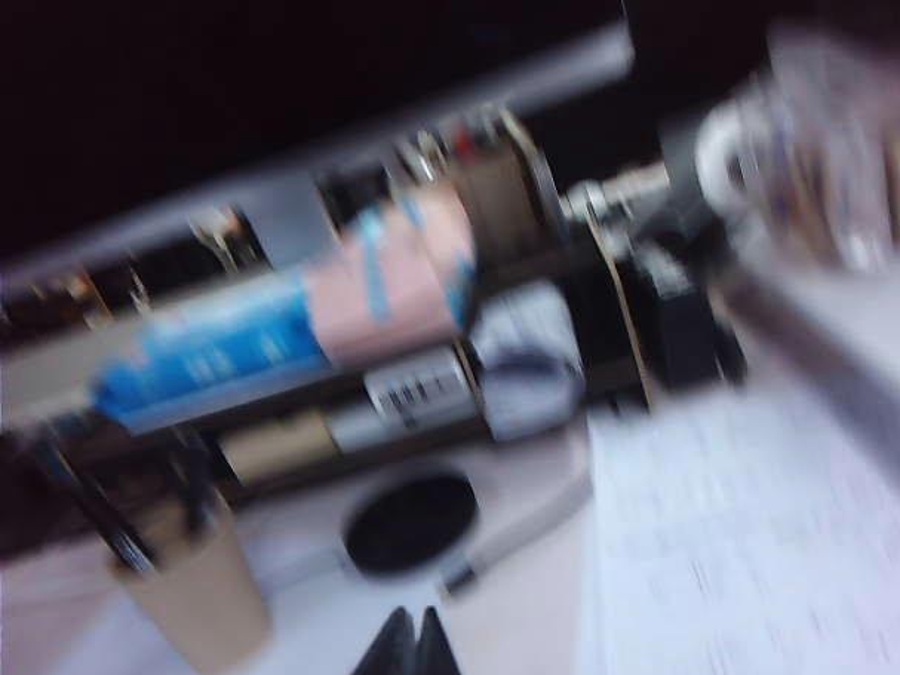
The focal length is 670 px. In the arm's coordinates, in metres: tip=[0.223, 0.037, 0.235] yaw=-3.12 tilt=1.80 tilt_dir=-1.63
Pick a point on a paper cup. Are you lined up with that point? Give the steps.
Paper cup: pixel (193, 594)
Going straight down, the gripper lands: below the image
Offset right in the image ≈ -0.213 m
Offset up in the image ≈ 0.251 m
Image right, in the arm's axes = (cos(yaw), sin(yaw)) = (cos(-3.12), sin(-3.12)) = (-1.000, -0.022)
Image up, in the arm's axes = (-sin(yaw), cos(yaw)) = (0.022, -1.000)
Move = offset right * image right + offset up * image up = -0.213 * (-1.000, -0.022) + 0.251 * (0.022, -1.000) = (0.219, -0.246) m
Goal = tip + move = (0.223, 0.037) + (0.219, -0.246) = (0.442, -0.209) m
Distance to move = sqrt(0.219^2 + (-0.246)^2) = 0.329 m
Lined up (within 0.02 m)? 0.329 >= 0.02, so no
